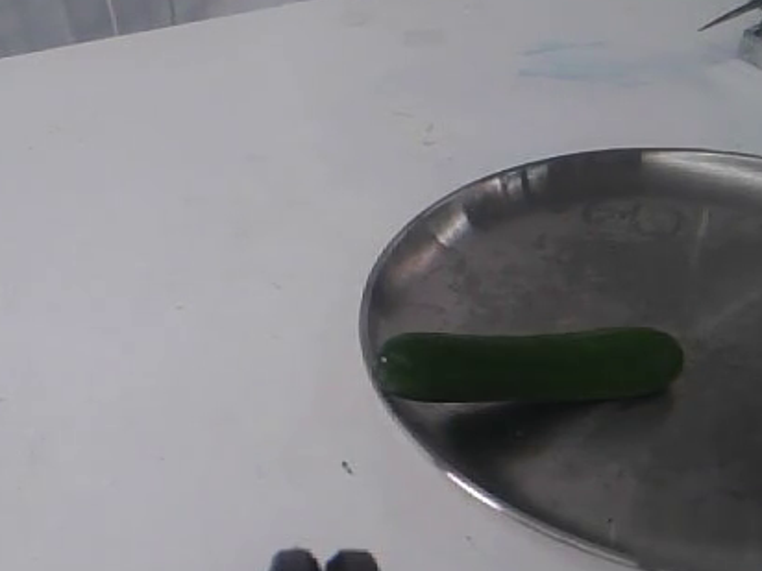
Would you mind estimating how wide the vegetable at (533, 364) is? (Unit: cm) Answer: Approx. 2.5 cm
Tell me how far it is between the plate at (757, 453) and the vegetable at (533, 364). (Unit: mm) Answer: Approx. 77 mm
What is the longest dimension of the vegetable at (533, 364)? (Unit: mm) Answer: Approx. 111 mm
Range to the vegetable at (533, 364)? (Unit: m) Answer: Approx. 0.317 m
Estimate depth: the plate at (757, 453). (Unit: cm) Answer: Approx. 30.2 cm
